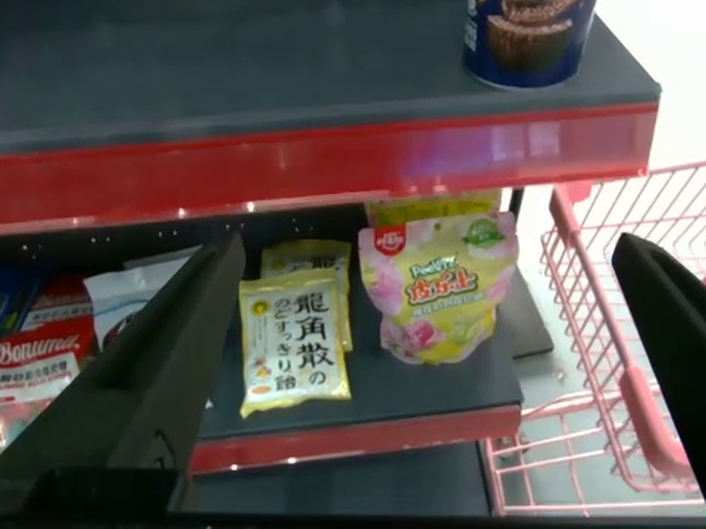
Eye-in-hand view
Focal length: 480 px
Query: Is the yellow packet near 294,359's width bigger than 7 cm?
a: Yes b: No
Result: a
